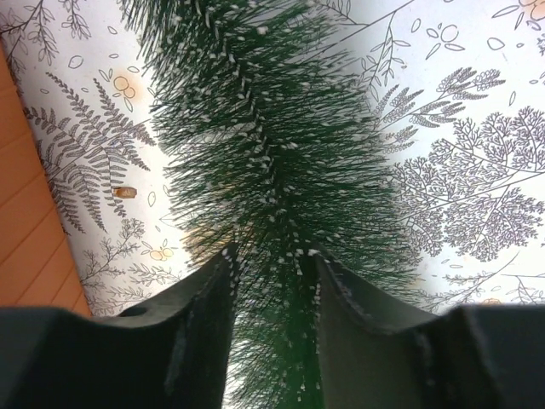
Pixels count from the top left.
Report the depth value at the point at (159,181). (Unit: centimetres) approximately 22.3cm
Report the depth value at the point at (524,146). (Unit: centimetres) approximately 19.2cm
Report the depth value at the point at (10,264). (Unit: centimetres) approximately 17.8cm
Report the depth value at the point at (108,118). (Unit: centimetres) approximately 20.4cm
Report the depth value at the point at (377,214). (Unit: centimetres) approximately 22.1cm
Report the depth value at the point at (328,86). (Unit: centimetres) approximately 18.4cm
